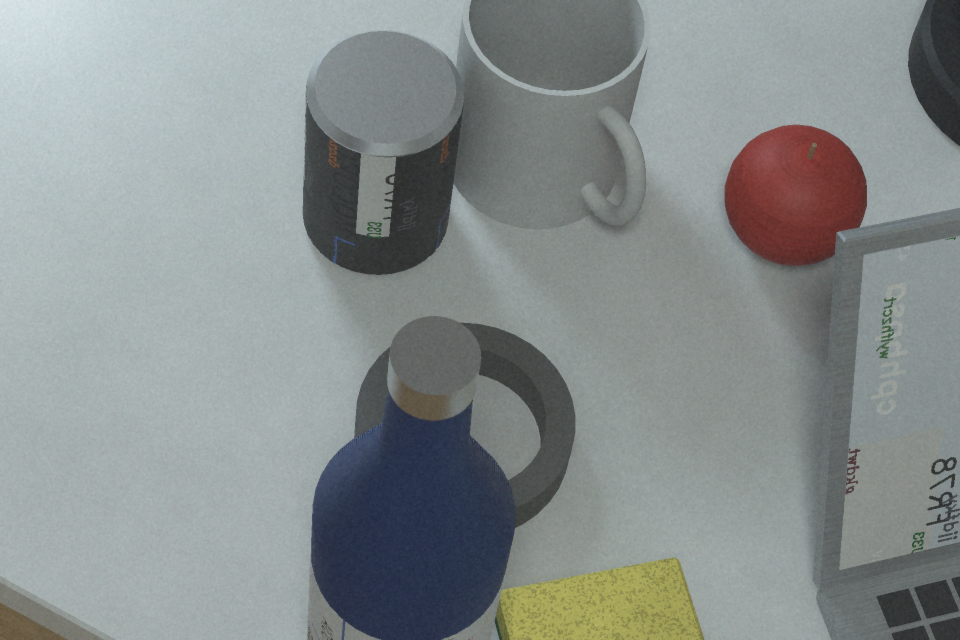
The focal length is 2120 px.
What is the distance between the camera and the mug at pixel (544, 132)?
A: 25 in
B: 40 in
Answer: B
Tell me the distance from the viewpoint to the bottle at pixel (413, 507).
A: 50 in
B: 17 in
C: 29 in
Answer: C
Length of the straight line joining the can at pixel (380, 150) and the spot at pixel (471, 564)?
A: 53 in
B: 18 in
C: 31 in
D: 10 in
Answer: D
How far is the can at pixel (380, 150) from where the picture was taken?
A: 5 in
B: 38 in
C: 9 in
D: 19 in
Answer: B
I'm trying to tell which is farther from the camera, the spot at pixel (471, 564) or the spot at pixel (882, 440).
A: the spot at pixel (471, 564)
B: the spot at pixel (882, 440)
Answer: B
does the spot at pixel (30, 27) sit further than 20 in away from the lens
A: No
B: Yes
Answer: B
